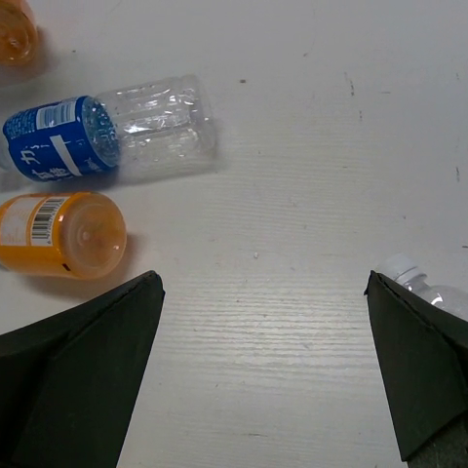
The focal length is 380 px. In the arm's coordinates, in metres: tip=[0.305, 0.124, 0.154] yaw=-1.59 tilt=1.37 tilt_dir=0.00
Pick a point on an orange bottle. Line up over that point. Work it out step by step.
Orange bottle: at (3, 36)
Spot straight below the gripper: (288, 354)
Offset right in the image ≈ -0.289 m
Offset up in the image ≈ 0.310 m
Image right, in the arm's axes = (cos(yaw), sin(yaw)) = (cos(-1.59), sin(-1.59)) = (-0.019, -1.000)
Image up, in the arm's axes = (-sin(yaw), cos(yaw)) = (1.000, -0.019)
Move = offset right · image right + offset up · image up = -0.289 · (-0.019, -1.000) + 0.310 · (1.000, -0.019) = (0.315, 0.283) m
New position = tip + move = (0.305, 0.124) + (0.315, 0.283) = (0.620, 0.407) m
Distance to move = √(0.315² + 0.283²) = 0.423 m
Lined up already (within 0.02 m)? 0.423 ≥ 0.02, so no
